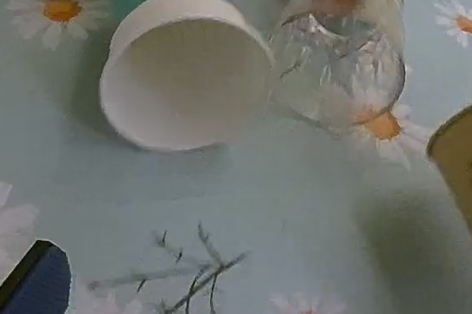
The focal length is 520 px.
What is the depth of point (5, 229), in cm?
18.8
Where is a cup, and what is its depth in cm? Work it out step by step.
Location: (187, 67)
Edges: (112, 37), (270, 67)
Size in the image = sqrt((270 - 112)^2 + (67 - 37)^2) = 161 px
True size: about 6.8 cm
Depth = focal length * true size / size in the image = 520 * 6.8 / 161 = 22.0 cm
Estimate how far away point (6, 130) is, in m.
0.218
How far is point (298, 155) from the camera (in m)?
0.263
